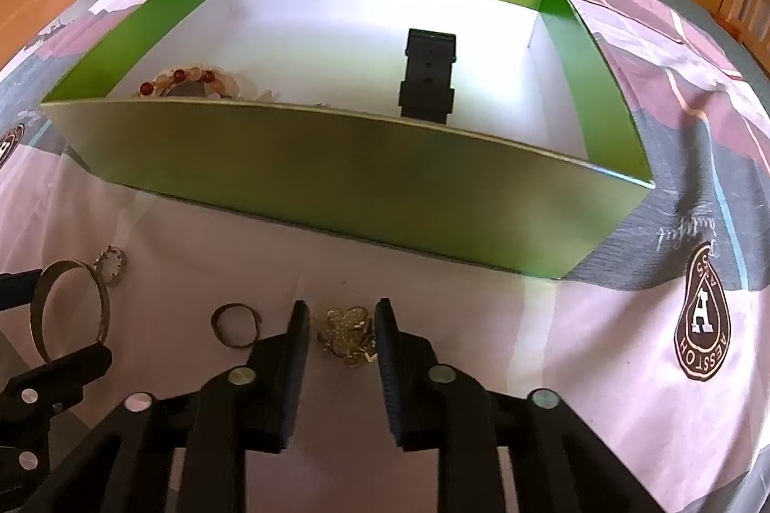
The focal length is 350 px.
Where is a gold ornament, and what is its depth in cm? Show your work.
Position in the image: (347, 334)
Endpoints: (344, 310), (347, 365)
Span in the image = √((347 - 344)² + (365 - 310)²) = 55 px
Real span ≈ 2.1 cm
Distance = focal length × real span / span in the image = 350 × 2.1 / 55 = 13.4 cm
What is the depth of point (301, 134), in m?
0.102
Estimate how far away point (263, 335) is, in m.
0.133
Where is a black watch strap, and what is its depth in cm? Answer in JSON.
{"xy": [428, 82], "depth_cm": 12.3}
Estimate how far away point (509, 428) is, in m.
0.063
